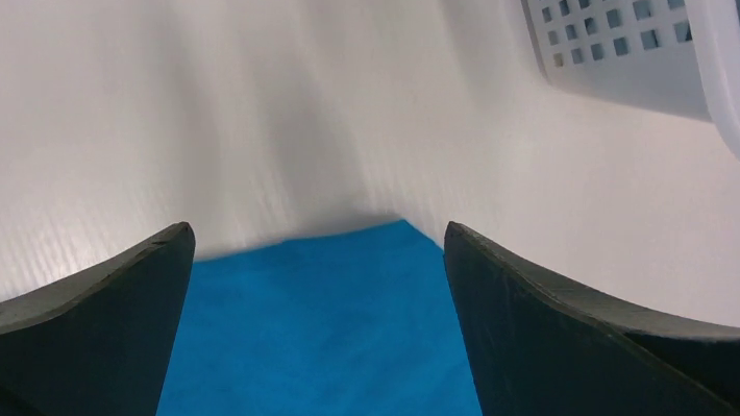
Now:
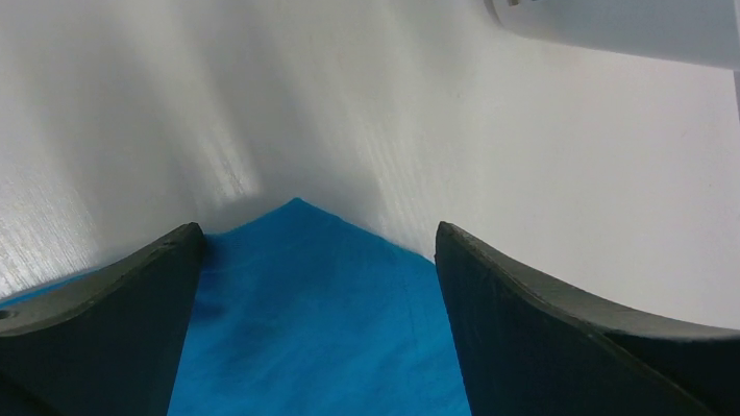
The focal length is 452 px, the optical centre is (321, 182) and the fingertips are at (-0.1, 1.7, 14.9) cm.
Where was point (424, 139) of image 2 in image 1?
[474, 169]
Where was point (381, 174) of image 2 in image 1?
[423, 199]
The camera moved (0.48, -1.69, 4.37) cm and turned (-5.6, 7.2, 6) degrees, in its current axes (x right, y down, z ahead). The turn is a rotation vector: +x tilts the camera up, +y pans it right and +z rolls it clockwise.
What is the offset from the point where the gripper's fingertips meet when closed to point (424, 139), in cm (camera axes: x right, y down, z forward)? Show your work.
In image 1: (474, 169)
Lens distortion: small
With the camera's turn undone = (474, 169) rotated by (5.6, -7.2, -6) degrees = (410, 113)
Disparity in y = 113 − 139 = -26 px
Pixels from centre = 113 − 182 = -69 px
Depth = (focal length × move down − pixels from centre × move ahead) / disparity = (452 × (-1.69) − (-69) × 4.37) / (-26) = (-763.88 − (-301.53)) / (-26) = -462.35 / (-26) = 17.8 cm
Right of the camera = (x − centre x) × depth / focal length = (424 − 321) × 17.8 / 452 = 4.1 cm
Down from the camera = (y − centre y) × depth / focal length = (139 − 182) × 17.8 / 452 = -1.7 cm
Offset = (right, down, depth) − fingertips = (4.1, -1.7, 17.8) − (-0.1, 1.7, 14.9) = (4.2, -3.4, 2.9) cm
Would closing now pinch that exact spot? no
